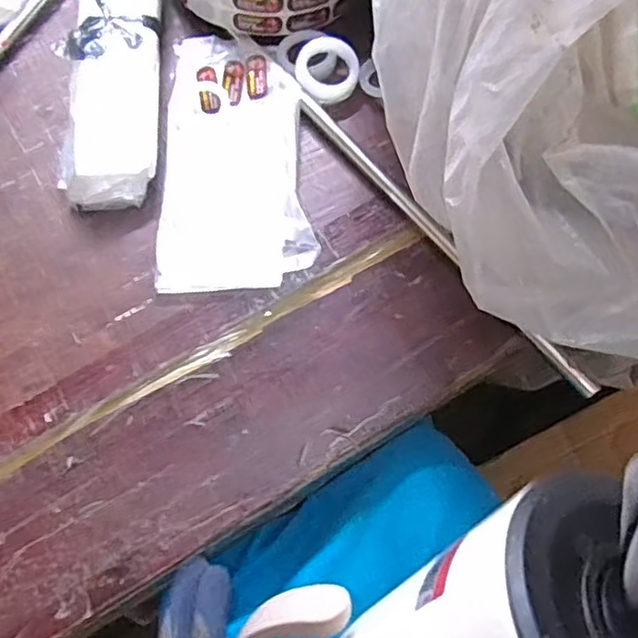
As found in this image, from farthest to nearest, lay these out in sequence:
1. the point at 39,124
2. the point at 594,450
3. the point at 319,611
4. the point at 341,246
the point at 594,450 → the point at 39,124 → the point at 341,246 → the point at 319,611

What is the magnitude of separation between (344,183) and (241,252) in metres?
0.112

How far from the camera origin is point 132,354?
0.493m

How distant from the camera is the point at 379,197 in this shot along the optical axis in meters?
0.552

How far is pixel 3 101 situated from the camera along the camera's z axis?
23.63 inches

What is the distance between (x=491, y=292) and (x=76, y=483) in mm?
317

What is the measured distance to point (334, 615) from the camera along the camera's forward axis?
1.075ft

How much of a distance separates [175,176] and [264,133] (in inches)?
3.53

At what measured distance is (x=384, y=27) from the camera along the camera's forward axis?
1.309ft

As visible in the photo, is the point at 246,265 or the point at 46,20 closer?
the point at 246,265

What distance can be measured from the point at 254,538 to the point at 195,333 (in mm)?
165

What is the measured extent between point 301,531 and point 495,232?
0.275m

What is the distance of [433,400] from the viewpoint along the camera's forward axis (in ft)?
1.581

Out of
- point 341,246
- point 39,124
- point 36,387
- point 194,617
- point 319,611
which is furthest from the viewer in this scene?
point 39,124

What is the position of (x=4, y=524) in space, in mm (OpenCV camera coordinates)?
(-222, 145, 439)

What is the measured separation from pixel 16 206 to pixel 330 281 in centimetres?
28.6

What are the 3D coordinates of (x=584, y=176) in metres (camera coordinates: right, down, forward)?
(0.146, -0.079, 0.359)

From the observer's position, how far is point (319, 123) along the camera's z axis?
1.901 ft

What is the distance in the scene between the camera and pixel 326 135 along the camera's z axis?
1.893 ft

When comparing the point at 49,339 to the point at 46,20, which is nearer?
the point at 49,339

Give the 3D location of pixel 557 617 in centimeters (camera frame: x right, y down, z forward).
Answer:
(8.2, 10.3, 22.5)

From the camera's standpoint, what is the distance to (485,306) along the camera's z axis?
377 millimetres

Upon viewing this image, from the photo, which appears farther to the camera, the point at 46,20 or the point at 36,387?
the point at 46,20
